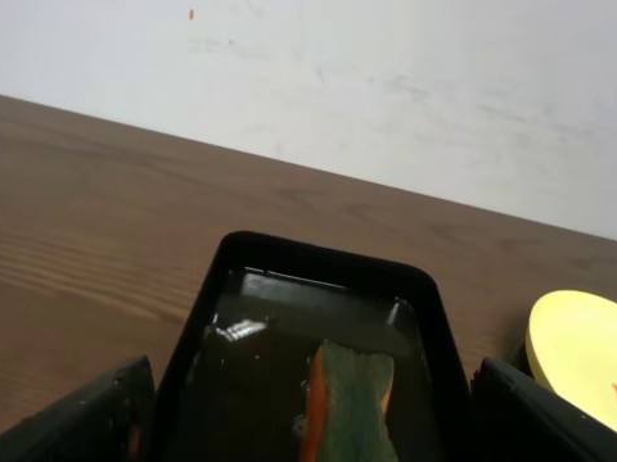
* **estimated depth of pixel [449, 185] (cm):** 59.8
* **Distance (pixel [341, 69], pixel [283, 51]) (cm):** 7.5
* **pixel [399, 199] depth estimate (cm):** 57.6
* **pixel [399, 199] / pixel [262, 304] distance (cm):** 30.3
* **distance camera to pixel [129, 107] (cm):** 56.6
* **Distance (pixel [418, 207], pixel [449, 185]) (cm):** 6.8
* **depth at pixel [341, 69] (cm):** 52.5
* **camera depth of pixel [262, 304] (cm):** 34.2
